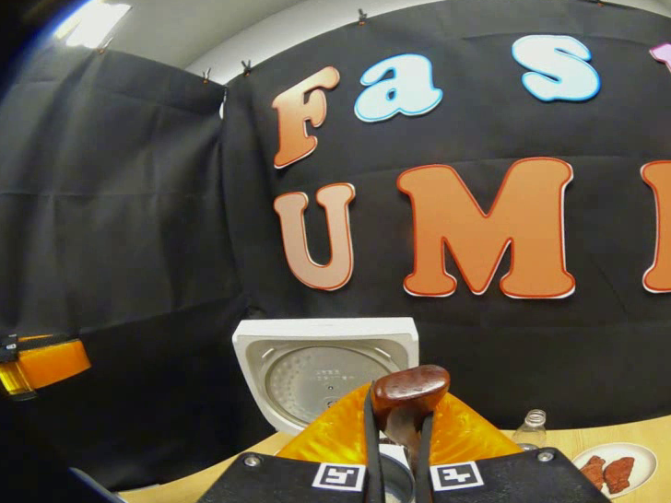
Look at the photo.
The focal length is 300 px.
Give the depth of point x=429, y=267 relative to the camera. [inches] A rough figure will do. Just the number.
23
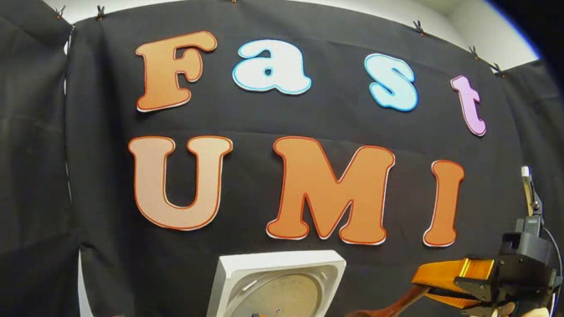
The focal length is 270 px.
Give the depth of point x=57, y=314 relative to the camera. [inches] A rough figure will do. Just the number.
18
